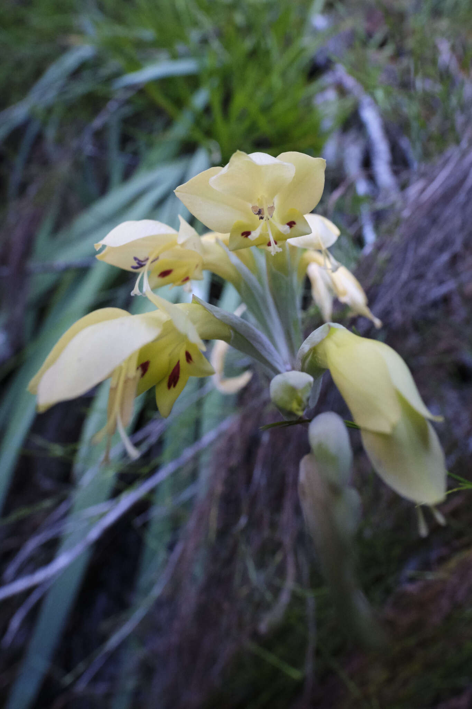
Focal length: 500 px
(1) Does the camera see the spot at (157, 374) from a shorter distance than the yellow petal at (95, 356)? True or false?
Solution: false
(2) Can you measure the spot at (175, 345) to the yellow flower tube at (382, 409) in centimetres? Number only.
Solution: 6
(3) Give me the depth of the green leaf at (247, 338). In centimetres, please. Number only.
Solution: 16
(4) Is the drooping flower at (123, 361) less than 8.3 cm out from the lens? True or false?
Solution: false
(5) how far away is the curled petal at (71, 335) from the drooping flower at (123, 361)
In centimetres, please. Number only.
Solution: 2
(6) If I'm looking through this camera, how far away is the curled petal at (71, 335) in centimetres? Number only.
Solution: 15
